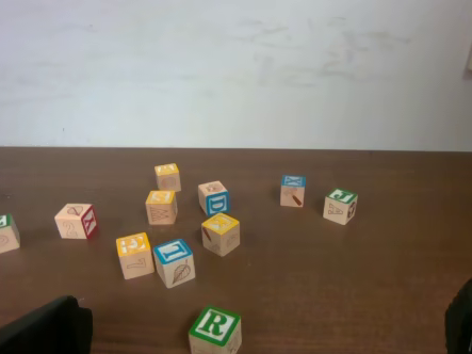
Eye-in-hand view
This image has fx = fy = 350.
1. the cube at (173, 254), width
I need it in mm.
Maybe 35 millimetres.
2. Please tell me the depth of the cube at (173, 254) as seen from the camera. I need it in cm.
Roughly 32.9 centimetres.
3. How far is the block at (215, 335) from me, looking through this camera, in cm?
25.1 centimetres or so.
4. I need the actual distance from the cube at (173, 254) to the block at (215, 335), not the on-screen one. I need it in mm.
Close to 102 millimetres.
